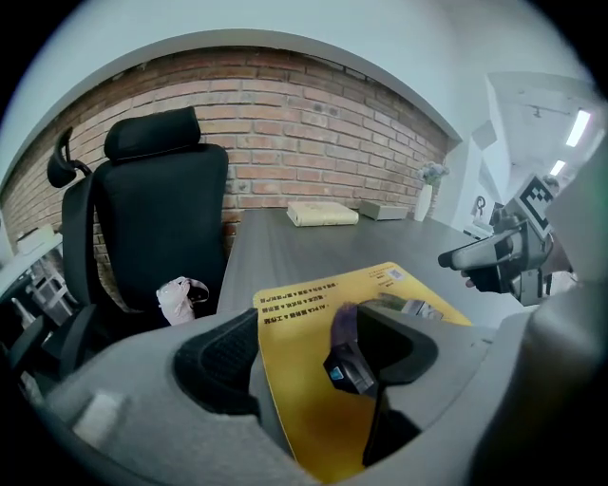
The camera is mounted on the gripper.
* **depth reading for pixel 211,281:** 475 mm
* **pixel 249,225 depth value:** 414 mm
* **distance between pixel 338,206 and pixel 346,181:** 193 mm
